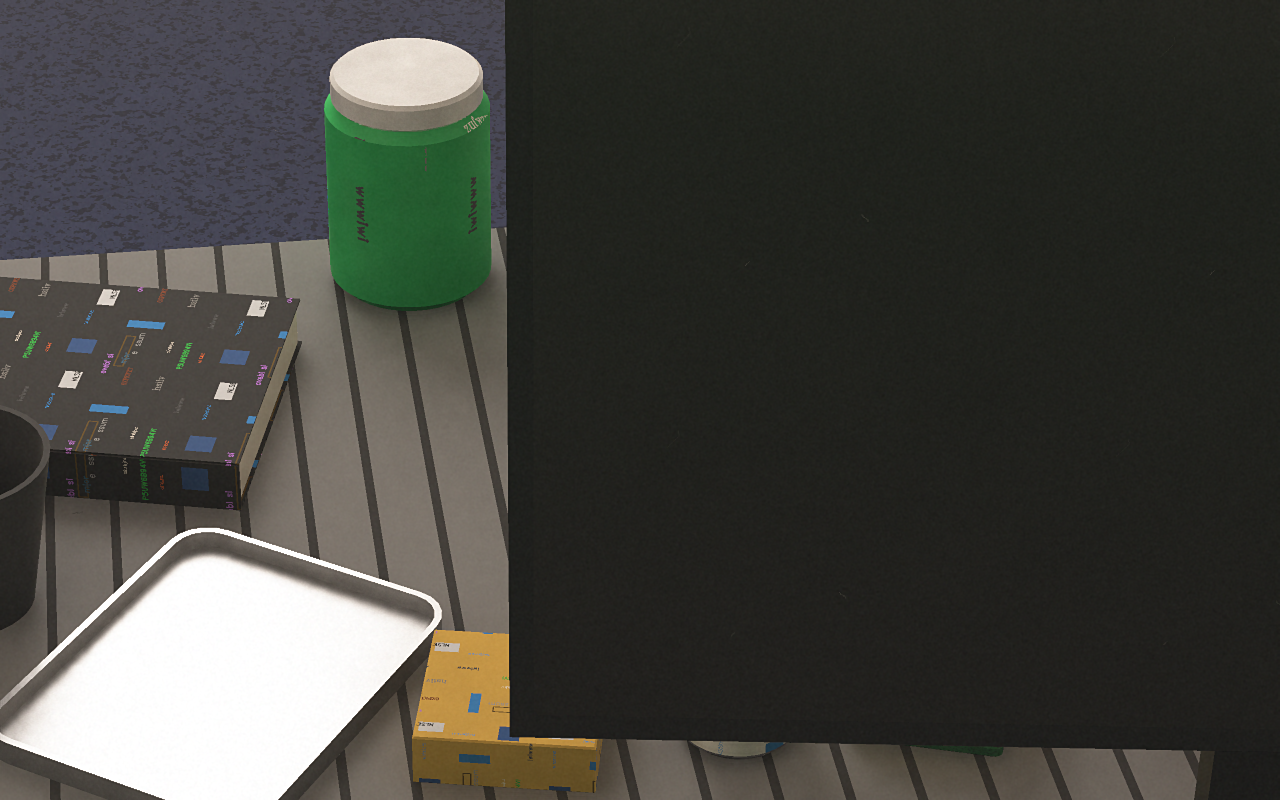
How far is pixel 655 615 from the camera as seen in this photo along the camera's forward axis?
4.067ft

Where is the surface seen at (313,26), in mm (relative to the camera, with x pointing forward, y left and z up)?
(3455, 329, 376)

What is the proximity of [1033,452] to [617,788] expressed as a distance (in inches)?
13.47

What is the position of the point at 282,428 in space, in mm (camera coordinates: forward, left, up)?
(1696, 177, -14)

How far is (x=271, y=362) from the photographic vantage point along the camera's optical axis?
169.7cm

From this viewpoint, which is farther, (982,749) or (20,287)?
(20,287)

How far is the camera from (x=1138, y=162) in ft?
3.722

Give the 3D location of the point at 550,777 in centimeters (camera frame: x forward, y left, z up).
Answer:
(146.3, 3.8, -16.1)

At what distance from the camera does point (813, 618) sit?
124.0 cm

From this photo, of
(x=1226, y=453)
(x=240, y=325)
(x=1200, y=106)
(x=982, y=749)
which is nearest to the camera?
(x=1200, y=106)

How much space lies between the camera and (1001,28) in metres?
1.108

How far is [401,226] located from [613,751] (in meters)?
0.374

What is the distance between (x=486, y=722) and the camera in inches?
57.72

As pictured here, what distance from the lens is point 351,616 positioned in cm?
156.4

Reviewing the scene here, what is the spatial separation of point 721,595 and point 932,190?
18.1 cm

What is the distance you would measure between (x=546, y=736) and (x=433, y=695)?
0.216 meters

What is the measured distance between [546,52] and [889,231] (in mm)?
132

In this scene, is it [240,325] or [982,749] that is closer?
[982,749]

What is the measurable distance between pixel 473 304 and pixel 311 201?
139.0 centimetres

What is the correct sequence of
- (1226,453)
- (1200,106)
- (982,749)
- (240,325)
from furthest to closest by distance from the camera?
(240,325), (982,749), (1226,453), (1200,106)

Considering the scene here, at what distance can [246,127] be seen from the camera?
3278 millimetres

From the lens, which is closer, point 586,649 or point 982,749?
point 586,649

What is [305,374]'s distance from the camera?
1737 mm
